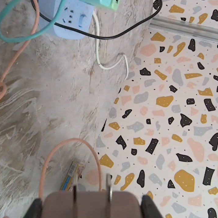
Looking at the point at (11, 118) and the point at (29, 195), the one further back is the point at (29, 195).
Looking at the point at (216, 15) and the point at (41, 130), the one further back is the point at (216, 15).
Looking at the point at (50, 204) and the point at (64, 85), the one further back is the point at (64, 85).
The distance between the lens and the point at (129, 157) is 74.2cm.
